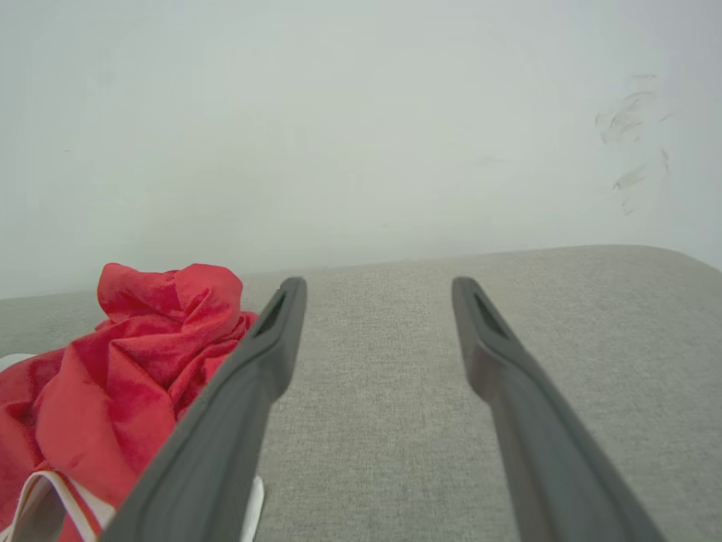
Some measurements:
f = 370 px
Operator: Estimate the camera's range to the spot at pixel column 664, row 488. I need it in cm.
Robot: 17.4 cm
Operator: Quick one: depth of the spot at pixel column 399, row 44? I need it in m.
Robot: 0.481 m
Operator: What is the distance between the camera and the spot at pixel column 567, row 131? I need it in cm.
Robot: 51.4 cm
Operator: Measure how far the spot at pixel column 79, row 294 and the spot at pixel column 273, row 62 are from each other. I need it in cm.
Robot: 40.5 cm
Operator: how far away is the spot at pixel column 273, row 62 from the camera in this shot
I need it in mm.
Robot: 503 mm
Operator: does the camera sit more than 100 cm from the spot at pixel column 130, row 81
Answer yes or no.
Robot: No
